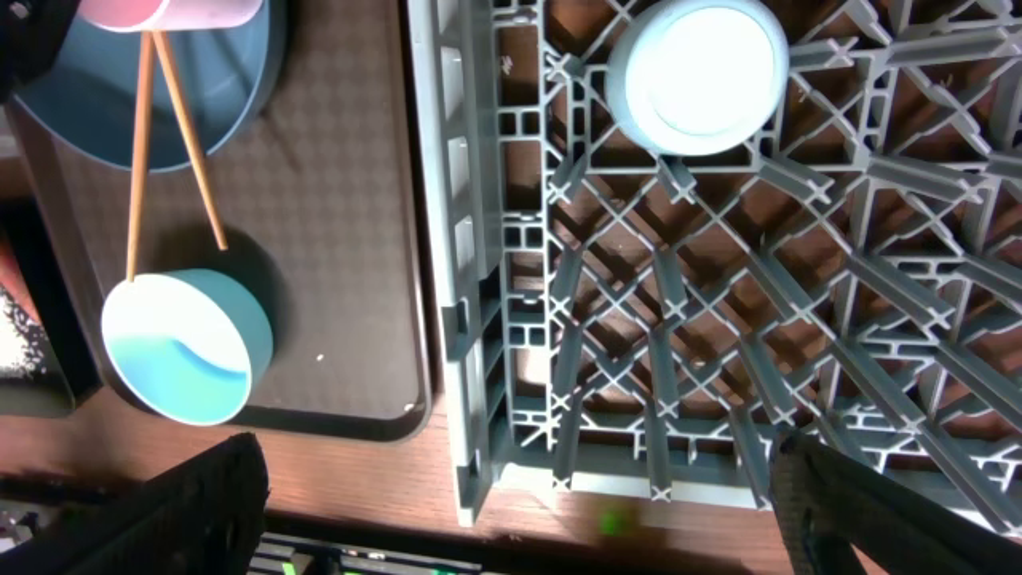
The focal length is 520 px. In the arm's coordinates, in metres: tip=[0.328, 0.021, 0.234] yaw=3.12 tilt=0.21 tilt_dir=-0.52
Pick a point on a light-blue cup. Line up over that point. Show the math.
Light-blue cup: at (186, 325)
Spot straight below the gripper: (579, 218)
Offset right in the picture ≈ -0.304 m
Offset up in the picture ≈ -0.101 m
Picture right, in the arm's axes = (cos(yaw), sin(yaw)) = (cos(3.12), sin(3.12)) = (-1.000, 0.022)
Picture up, in the arm's axes = (-sin(yaw), cos(yaw)) = (-0.022, -1.000)
Move = offset right × picture right + offset up × picture up = -0.304 × (-1.000, 0.022) + (-0.101) × (-0.022, -1.000) = (0.306, 0.094) m
Target = tip + move = (0.328, 0.021) + (0.306, 0.094) = (0.634, 0.115) m
Length of the move = √(0.306² + 0.094²) = 0.320 m
Lined up before the move (within 0.02 m)? 0.320 ≥ 0.02, so no
